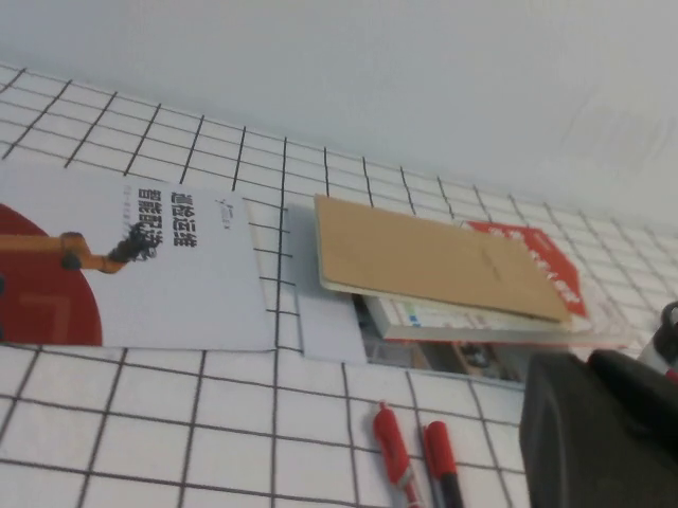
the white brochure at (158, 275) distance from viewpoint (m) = 0.472
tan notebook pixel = (424, 255)
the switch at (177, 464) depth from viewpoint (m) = no switch visible
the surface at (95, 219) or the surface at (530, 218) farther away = surface at (530, 218)
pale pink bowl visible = no
